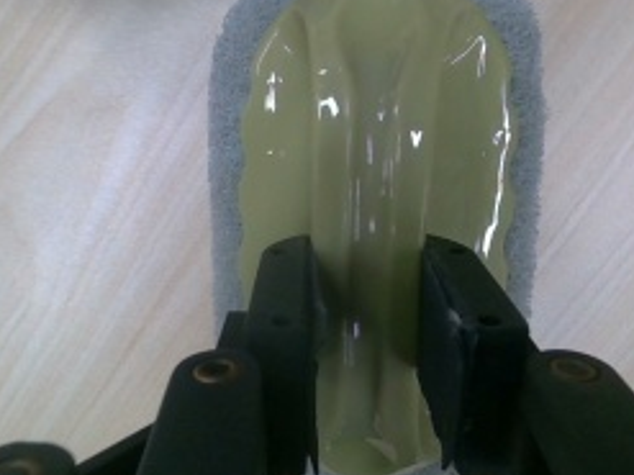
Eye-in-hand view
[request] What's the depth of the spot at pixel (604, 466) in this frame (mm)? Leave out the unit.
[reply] 56
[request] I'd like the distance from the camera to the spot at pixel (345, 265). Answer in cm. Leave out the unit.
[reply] 9.8
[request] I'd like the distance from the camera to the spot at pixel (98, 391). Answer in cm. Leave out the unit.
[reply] 20.7
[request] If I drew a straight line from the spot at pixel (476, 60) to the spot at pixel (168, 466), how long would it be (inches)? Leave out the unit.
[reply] 3.6
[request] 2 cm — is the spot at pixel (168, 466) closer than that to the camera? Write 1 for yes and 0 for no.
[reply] 0
